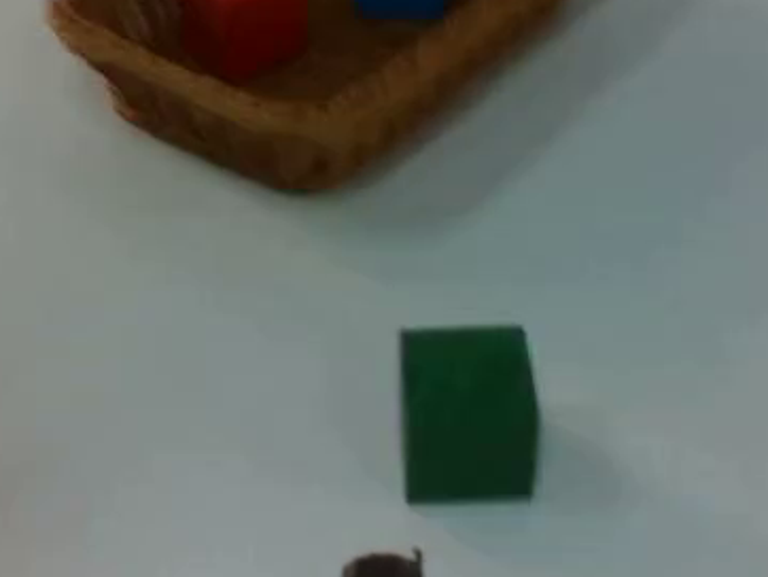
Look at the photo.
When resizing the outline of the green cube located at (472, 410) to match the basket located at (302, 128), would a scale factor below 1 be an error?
Yes.

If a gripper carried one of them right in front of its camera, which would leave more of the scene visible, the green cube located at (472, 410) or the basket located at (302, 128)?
The green cube.

